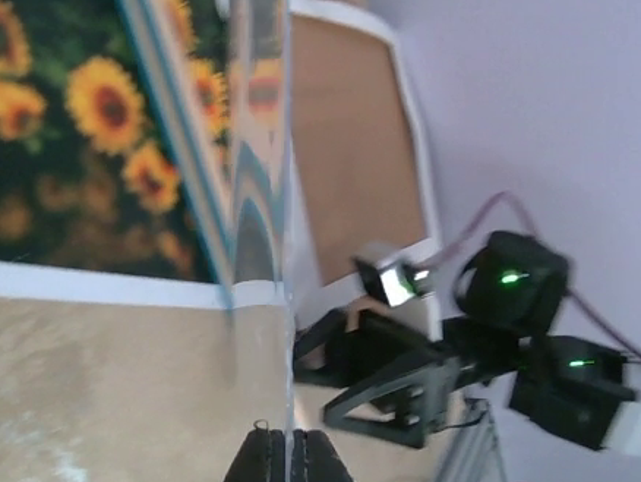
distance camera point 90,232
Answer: 309 mm
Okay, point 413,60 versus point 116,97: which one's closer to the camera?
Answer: Point 116,97
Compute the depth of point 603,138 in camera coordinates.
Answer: 727 mm
